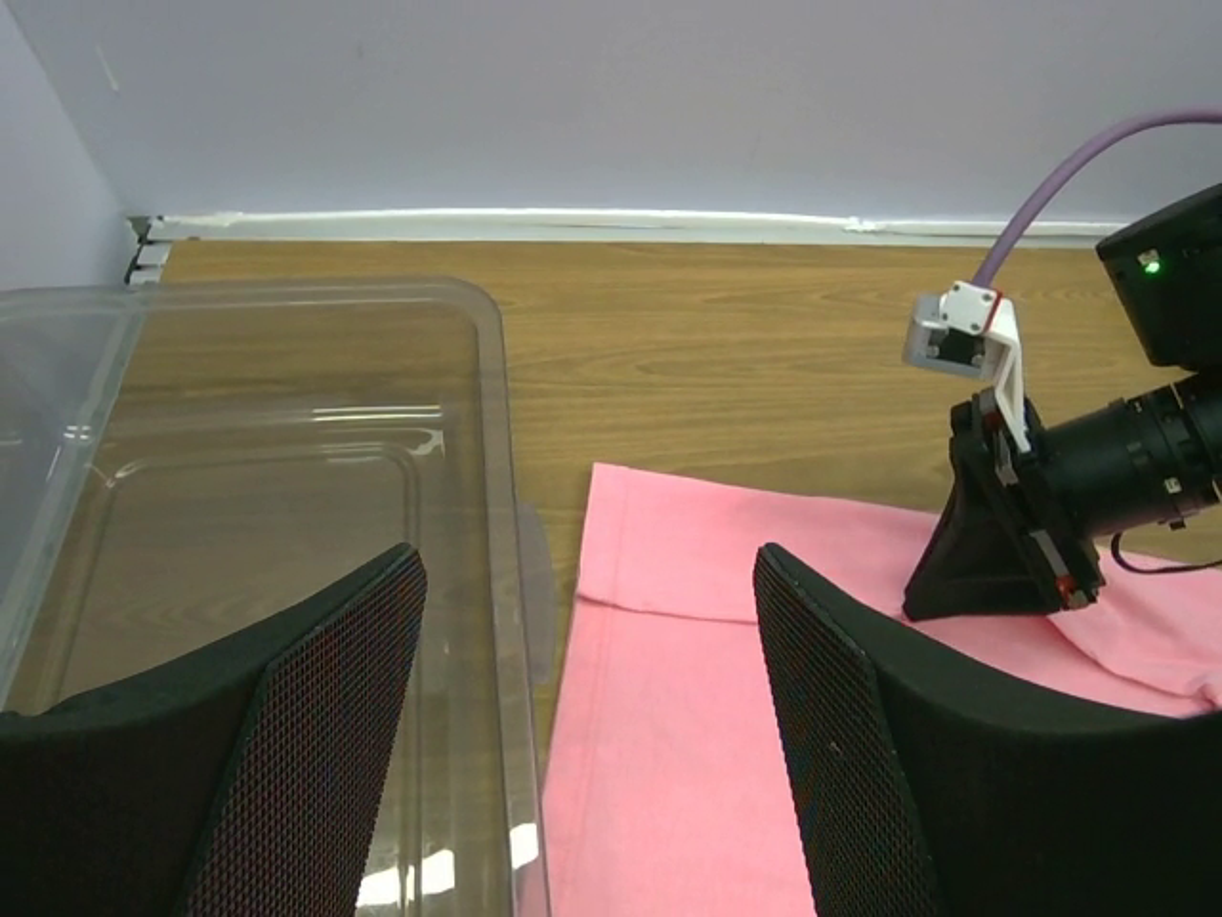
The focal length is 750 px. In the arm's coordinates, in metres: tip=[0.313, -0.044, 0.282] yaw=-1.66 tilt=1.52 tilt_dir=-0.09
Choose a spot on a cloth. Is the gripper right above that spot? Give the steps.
Cloth: pixel (669, 803)
Where the gripper would land: (560, 828)
Offset right in the picture ≈ 0.055 m
Offset up in the picture ≈ 0.013 m
Picture right, in the arm's axes = (cos(yaw), sin(yaw)) = (cos(-1.66), sin(-1.66)) = (-0.089, -0.996)
Picture up, in the arm's axes = (-sin(yaw), cos(yaw)) = (0.996, -0.089)
Move = offset right × picture right + offset up × picture up = 0.055 × (-0.089, -0.996) + 0.013 × (0.996, -0.089) = (0.008, -0.056) m
Goal = tip + move = (0.313, -0.044) + (0.008, -0.056) = (0.321, -0.100) m
Distance to move = √(0.008² + (-0.056)²) = 0.057 m
Lined up (within 0.02 m)? 0.057 ≥ 0.02, so no
